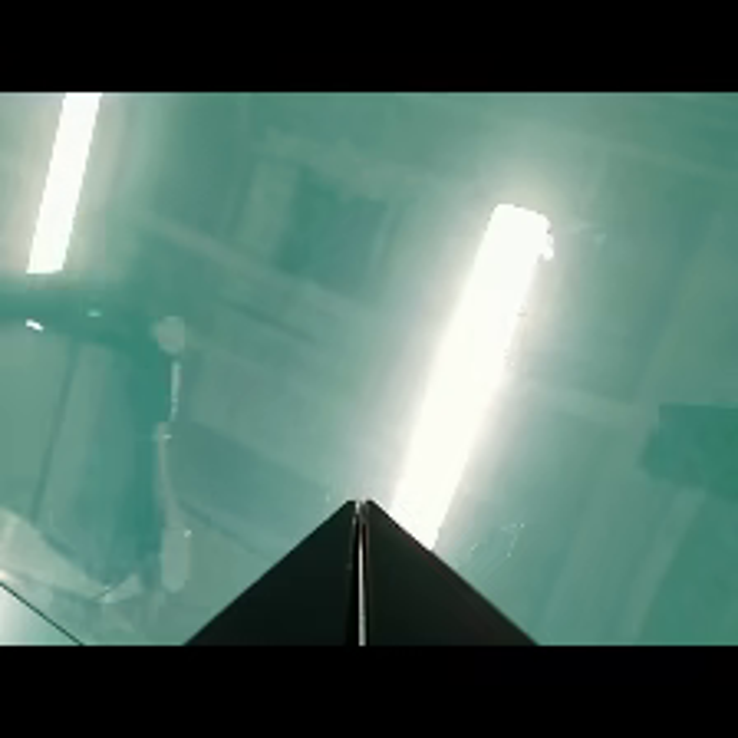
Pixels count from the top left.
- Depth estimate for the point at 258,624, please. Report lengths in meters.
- 0.109 m, roughly.
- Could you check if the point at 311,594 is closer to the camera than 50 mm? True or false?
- False.
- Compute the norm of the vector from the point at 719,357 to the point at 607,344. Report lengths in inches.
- Roughly 1.7 in in a straight line.
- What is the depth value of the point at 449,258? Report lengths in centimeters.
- Approximately 35.5 cm.
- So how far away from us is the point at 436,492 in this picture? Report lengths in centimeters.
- Around 37.0 cm.
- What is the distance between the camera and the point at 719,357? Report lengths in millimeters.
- Its depth is about 305 mm.
